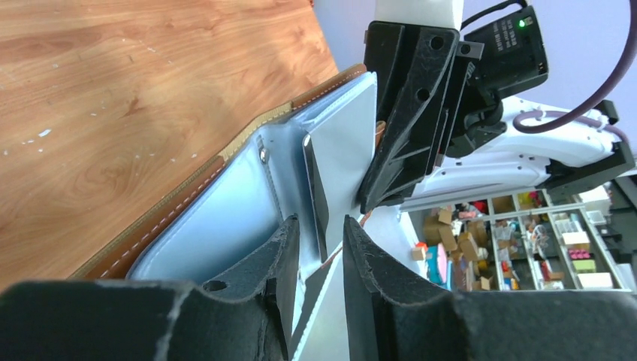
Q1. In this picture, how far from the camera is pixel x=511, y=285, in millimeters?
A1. 4029 millimeters

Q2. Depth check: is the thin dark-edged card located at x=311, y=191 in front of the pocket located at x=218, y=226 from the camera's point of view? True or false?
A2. False

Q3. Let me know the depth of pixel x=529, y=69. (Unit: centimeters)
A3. 24.9 centimeters

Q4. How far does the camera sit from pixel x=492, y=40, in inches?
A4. 10.0 inches

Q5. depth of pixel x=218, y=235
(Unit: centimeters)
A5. 11.4 centimeters

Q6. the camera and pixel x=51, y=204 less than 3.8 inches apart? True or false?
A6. False

